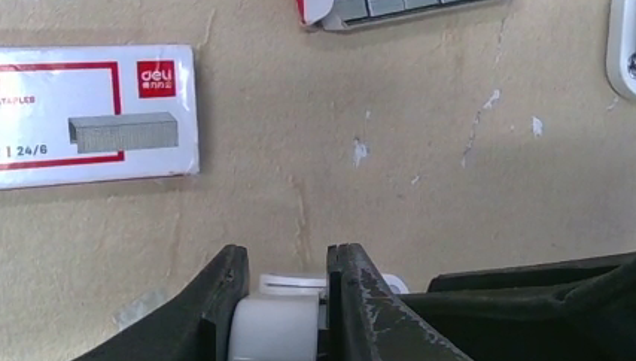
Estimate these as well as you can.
Input: Quick sanity check: pixel (474,340) more than 0.3 m out from the camera? Answer in JSON.
Output: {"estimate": false}
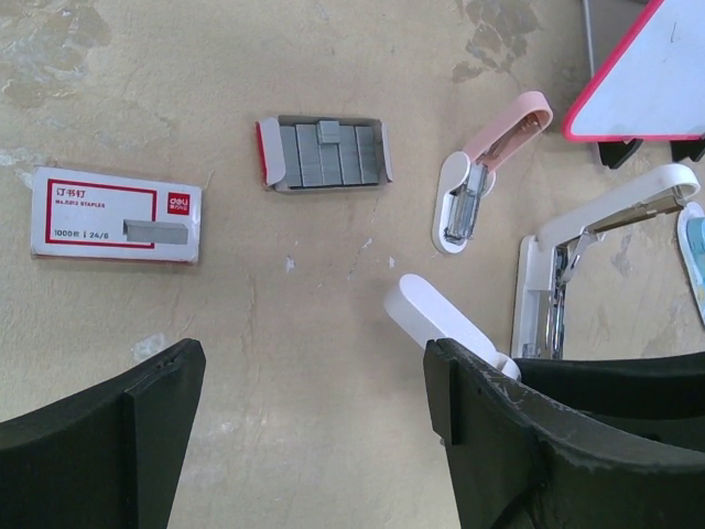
Input: Quick sanity check: pixel (666,160) more than 1 m out from the camera? Answer in JSON.
Output: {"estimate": false}
